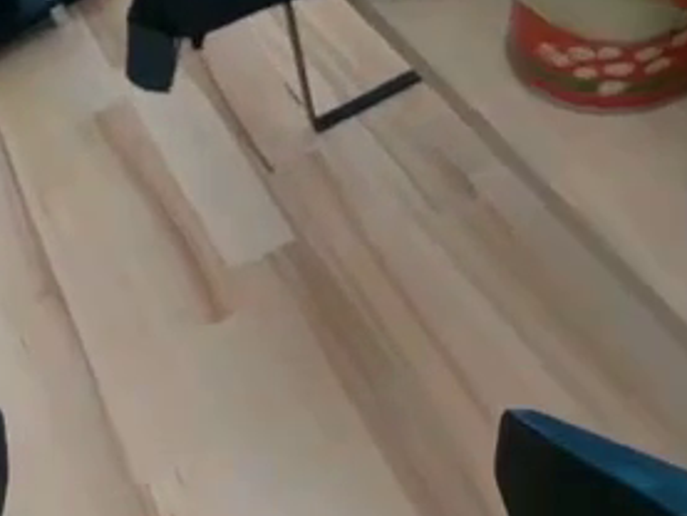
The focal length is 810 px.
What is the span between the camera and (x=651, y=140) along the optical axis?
10.84 inches

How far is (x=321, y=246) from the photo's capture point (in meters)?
0.45

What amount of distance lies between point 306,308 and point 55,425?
0.15 m

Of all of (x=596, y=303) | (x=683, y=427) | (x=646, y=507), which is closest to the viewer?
(x=646, y=507)

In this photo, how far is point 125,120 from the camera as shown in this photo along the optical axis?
0.53 meters

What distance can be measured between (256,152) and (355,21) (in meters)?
0.12

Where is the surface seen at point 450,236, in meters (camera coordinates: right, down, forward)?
(0.053, -0.010, 0.446)

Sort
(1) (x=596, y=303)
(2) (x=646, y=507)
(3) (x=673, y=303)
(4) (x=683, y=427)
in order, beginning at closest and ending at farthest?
1. (2) (x=646, y=507)
2. (3) (x=673, y=303)
3. (4) (x=683, y=427)
4. (1) (x=596, y=303)

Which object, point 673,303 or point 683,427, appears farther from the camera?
point 683,427

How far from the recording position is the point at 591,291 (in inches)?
16.44

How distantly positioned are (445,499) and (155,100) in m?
0.33

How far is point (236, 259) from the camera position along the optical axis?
17.92 inches

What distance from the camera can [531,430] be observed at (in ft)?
0.34

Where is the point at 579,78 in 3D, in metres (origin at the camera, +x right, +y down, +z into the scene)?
(0.072, -0.056, 0.277)

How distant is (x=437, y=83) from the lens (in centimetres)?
31.2

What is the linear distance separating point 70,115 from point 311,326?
0.25 m

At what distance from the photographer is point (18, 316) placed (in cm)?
45.1

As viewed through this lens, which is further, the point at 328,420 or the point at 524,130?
the point at 328,420

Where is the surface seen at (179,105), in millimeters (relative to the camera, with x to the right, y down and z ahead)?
(-110, -102, 534)

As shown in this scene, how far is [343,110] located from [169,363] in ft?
0.63

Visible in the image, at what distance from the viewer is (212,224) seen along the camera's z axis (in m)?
0.47

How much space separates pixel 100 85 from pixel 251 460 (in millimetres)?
308

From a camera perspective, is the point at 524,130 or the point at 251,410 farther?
the point at 251,410
